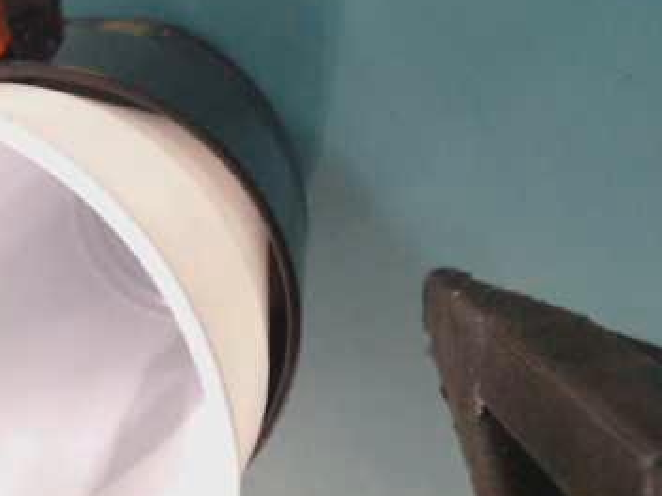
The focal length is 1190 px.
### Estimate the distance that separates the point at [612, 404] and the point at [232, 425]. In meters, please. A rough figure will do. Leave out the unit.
0.07

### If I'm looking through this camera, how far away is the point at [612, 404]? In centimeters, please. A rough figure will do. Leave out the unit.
8

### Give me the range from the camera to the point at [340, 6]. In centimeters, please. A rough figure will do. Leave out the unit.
21

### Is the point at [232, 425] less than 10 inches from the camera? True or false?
True.

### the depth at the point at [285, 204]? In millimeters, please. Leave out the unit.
184

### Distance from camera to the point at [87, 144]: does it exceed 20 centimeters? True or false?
False.

